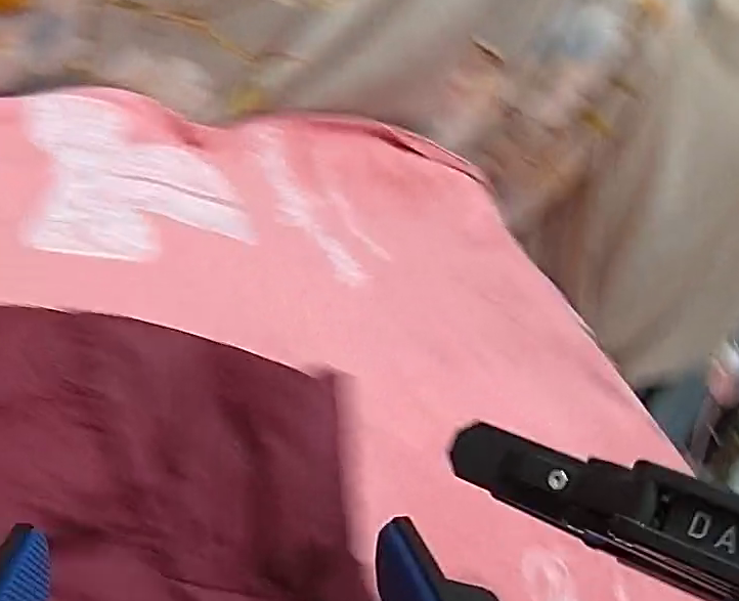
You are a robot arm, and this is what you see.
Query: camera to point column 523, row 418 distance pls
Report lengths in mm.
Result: 529
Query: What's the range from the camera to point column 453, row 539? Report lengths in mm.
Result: 385
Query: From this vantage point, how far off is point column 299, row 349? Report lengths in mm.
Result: 474
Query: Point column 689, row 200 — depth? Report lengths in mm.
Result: 858
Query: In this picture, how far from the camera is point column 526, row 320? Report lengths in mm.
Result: 685
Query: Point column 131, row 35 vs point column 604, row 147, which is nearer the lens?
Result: point column 131, row 35
